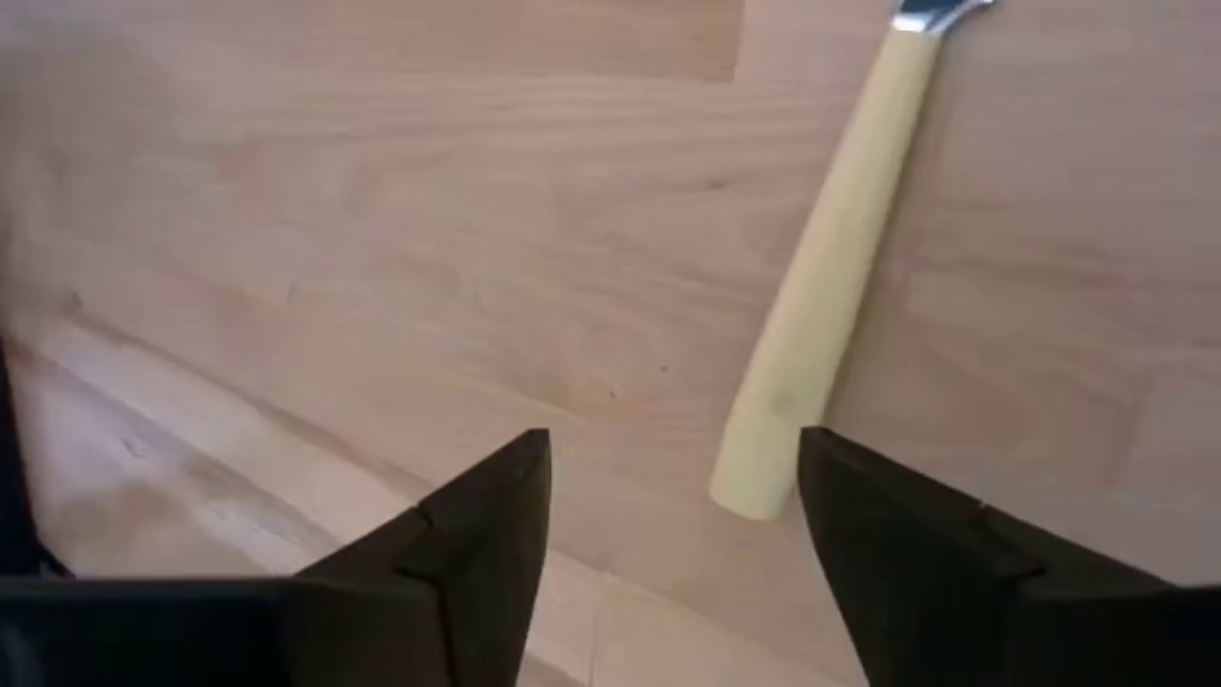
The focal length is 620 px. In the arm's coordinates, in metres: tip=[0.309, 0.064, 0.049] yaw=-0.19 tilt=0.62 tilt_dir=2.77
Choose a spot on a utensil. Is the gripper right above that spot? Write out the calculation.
Utensil: pixel (823, 287)
Going straight down, the gripper lands at: (775, 382)
Gap right in the image ≈ 0.008 m
Gap up in the image ≈ 0.023 m
Image right, in the arm's axes = (cos(yaw), sin(yaw)) = (cos(-0.19), sin(-0.19)) = (0.982, -0.189)
Image up, in the arm's axes = (-sin(yaw), cos(yaw)) = (0.189, 0.982)
Move = gap right × image right + gap up × image up = 0.008 × (0.982, -0.189) + 0.023 × (0.189, 0.982) = (0.012, 0.021) m
New position = tip + move = (0.309, 0.064) + (0.012, 0.021) = (0.321, 0.085) m
Length of the move = √(0.012² + 0.021²) = 0.024 m
Lined up (within 0.02 m)? 0.024 ≥ 0.02, so no
